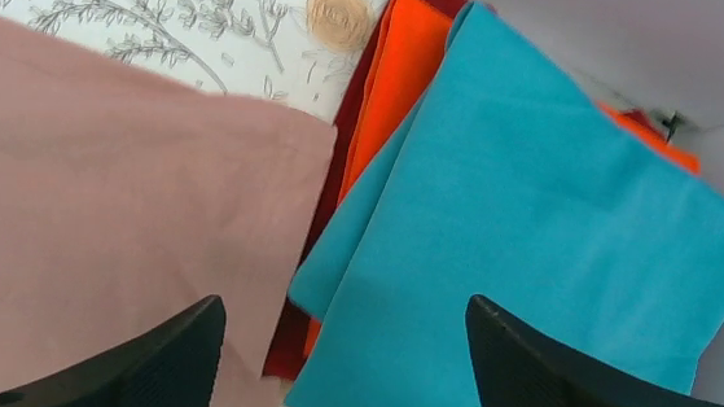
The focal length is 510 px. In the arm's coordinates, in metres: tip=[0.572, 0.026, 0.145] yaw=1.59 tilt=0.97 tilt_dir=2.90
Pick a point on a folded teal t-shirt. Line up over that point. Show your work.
Folded teal t-shirt: pixel (517, 222)
Where the gripper would land: (285, 293)
Error right in the image ≈ 0.100 m
Error up in the image ≈ 0.032 m
Image right, in the arm's axes = (cos(yaw), sin(yaw)) = (cos(1.59), sin(1.59)) = (-0.019, 1.000)
Image up, in the arm's axes = (-sin(yaw), cos(yaw)) = (-1.000, -0.019)
Move = error right * image right + error up * image up = 0.100 * (-0.019, 1.000) + 0.032 * (-1.000, -0.019) = (-0.034, 0.099) m
Target = tip + move = (0.572, 0.026) + (-0.034, 0.099) = (0.538, 0.125) m
Length of the move = sqrt((-0.034)^2 + 0.099^2) = 0.105 m
Lined up already (within 0.02 m)? 0.105 >= 0.02, so no
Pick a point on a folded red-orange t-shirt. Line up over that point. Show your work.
Folded red-orange t-shirt: pixel (381, 79)
Where the gripper would land: (285, 293)
Error right in the image ≈ 0.046 m
Error up in the image ≈ 0.101 m
Image right, in the arm's axes = (cos(yaw), sin(yaw)) = (cos(1.59), sin(1.59)) = (-0.019, 1.000)
Image up, in the arm's axes = (-sin(yaw), cos(yaw)) = (-1.000, -0.019)
Move = error right * image right + error up * image up = 0.046 * (-0.019, 1.000) + 0.101 * (-1.000, -0.019) = (-0.102, 0.044) m
Target = tip + move = (0.572, 0.026) + (-0.102, 0.044) = (0.470, 0.070) m
Length of the move = sqrt((-0.102)^2 + 0.044^2) = 0.111 m
Lined up already (within 0.02 m)? 0.111 >= 0.02, so no
